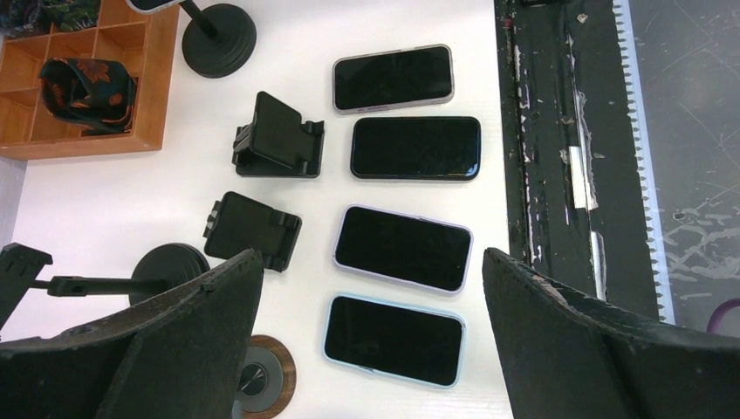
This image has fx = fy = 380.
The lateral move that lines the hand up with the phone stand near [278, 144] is 4.1 inches to the left.
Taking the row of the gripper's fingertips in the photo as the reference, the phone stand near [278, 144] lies above it.
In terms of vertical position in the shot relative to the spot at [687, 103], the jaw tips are further down.
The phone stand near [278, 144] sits 16.4 inches from the camera.
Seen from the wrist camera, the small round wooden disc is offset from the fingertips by 5.1 inches to the left.
